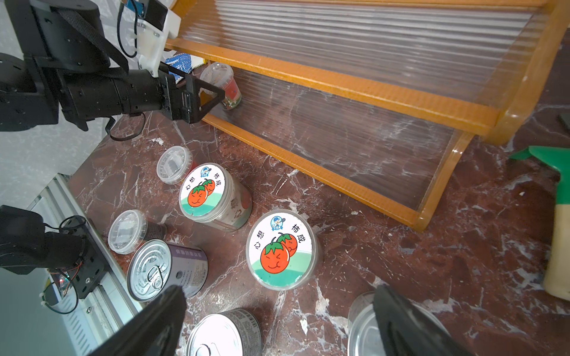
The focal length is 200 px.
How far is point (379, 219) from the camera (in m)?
0.286
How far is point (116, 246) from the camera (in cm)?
33.9
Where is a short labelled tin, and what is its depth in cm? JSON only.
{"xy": [165, 265], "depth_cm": 27.2}
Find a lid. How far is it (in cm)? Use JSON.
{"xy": [175, 162], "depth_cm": 37.1}
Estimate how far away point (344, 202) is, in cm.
31.0
